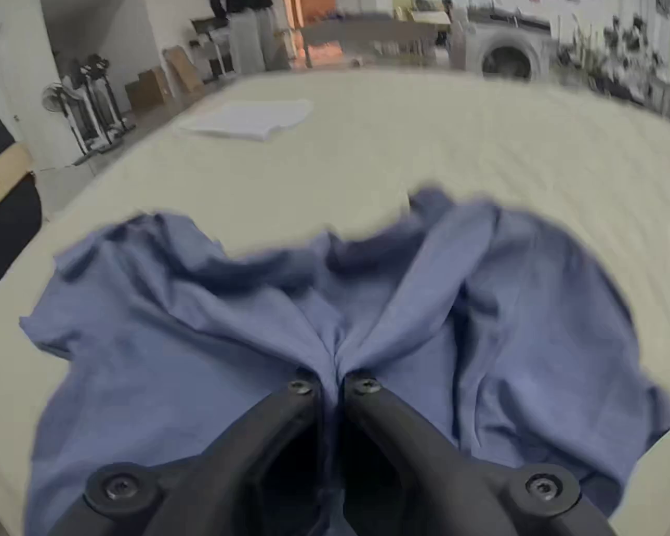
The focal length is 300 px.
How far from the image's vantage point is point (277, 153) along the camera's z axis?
365 millimetres

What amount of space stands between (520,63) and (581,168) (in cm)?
175.2

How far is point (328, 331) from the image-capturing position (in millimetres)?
174

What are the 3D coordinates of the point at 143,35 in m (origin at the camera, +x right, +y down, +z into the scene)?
(-3.129, -3.676, 3.038)

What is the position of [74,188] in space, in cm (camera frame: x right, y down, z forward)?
(-243.6, -67.9, 196.4)

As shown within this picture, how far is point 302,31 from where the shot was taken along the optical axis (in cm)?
130.3

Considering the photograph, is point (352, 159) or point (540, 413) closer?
point (540, 413)

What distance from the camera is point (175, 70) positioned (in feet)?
12.084

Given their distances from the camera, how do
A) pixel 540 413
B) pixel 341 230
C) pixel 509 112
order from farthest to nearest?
pixel 509 112 > pixel 341 230 > pixel 540 413

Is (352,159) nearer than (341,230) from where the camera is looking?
No

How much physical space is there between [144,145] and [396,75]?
2.191ft

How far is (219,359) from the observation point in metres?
0.172

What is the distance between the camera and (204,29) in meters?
3.701

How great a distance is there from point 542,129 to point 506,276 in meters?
0.414

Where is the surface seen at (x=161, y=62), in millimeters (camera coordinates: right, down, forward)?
(-2835, -3265, 3417)

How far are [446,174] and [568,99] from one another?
2.326 feet

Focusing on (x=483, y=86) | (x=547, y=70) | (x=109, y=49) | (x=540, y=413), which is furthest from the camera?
(x=109, y=49)

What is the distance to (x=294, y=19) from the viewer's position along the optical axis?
193.34 inches

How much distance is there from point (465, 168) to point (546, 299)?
195 mm

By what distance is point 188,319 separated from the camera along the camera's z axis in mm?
173

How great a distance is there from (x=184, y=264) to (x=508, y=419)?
227 mm

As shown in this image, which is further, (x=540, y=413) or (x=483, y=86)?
(x=483, y=86)

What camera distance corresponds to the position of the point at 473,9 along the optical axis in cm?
114.5
